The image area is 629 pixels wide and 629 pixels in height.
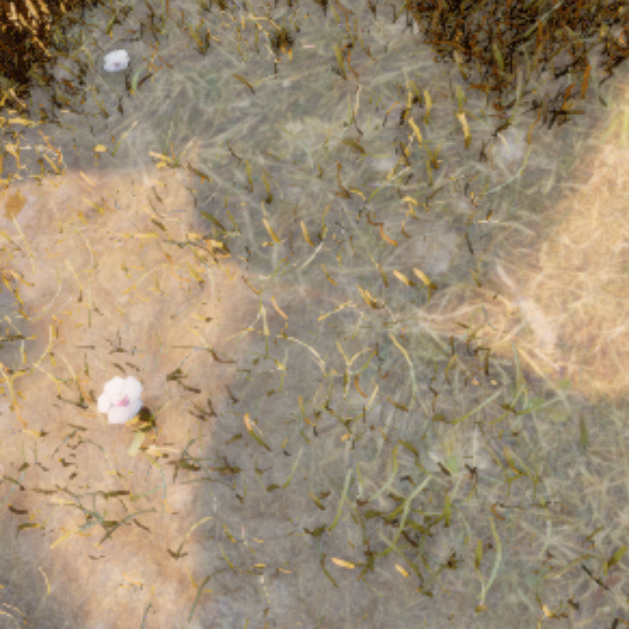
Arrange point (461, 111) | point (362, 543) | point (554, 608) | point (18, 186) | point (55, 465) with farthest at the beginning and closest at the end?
point (18, 186) → point (461, 111) → point (55, 465) → point (362, 543) → point (554, 608)

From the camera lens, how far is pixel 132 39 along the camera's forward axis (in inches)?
243

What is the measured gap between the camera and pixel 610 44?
502 centimetres

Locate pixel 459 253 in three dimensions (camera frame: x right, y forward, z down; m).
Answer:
(0.94, 4.93, -0.43)

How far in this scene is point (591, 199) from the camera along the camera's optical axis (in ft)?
16.3

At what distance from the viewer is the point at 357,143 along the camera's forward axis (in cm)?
539

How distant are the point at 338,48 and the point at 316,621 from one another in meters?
4.10

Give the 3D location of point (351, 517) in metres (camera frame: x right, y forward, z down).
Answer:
(0.19, 4.39, 1.22)

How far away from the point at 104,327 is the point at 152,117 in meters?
1.96

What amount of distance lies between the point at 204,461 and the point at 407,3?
13.2ft

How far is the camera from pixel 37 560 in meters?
4.50

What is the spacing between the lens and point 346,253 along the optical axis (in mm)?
5064

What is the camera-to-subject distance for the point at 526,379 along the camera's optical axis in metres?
4.56

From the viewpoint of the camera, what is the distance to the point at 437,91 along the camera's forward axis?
5471 mm

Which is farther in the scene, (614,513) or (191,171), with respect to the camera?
(191,171)

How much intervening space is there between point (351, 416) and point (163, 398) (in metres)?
1.35

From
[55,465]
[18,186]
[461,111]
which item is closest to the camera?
[55,465]

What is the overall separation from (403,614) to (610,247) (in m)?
2.62

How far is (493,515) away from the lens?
14.0 ft

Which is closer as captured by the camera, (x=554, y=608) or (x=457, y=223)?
(x=554, y=608)

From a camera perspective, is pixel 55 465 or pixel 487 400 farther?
pixel 55 465

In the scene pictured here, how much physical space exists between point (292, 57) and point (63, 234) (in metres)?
2.47

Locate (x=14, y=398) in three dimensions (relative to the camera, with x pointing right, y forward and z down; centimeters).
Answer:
(-221, 481, 62)
